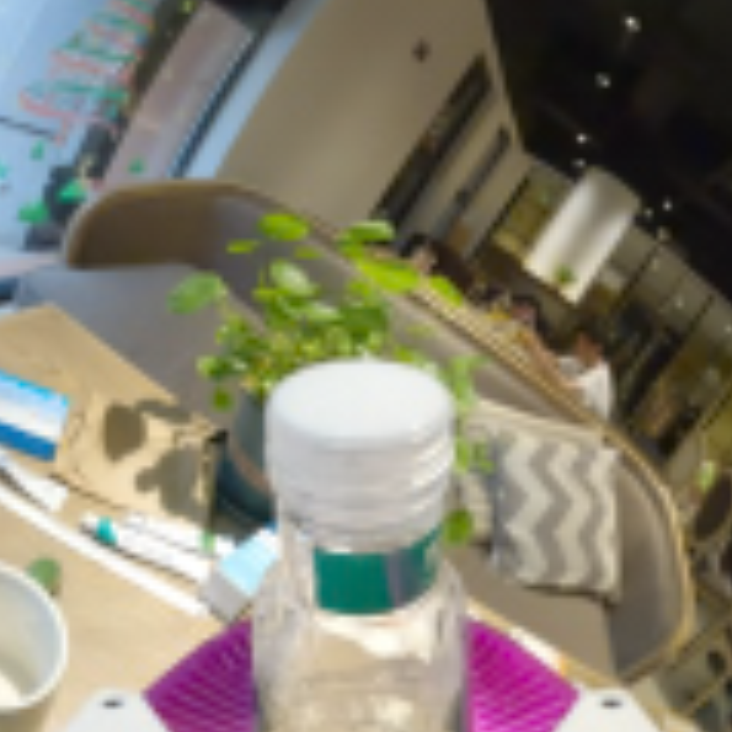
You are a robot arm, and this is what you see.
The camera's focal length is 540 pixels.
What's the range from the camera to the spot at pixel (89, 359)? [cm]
58 cm.
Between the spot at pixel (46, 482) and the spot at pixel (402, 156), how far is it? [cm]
341 cm.
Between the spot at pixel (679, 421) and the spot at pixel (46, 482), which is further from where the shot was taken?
The spot at pixel (679, 421).
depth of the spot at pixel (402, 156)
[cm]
341 cm.
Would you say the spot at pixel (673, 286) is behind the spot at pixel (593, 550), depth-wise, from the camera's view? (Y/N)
Y.
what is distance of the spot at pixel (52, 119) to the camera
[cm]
106 cm.
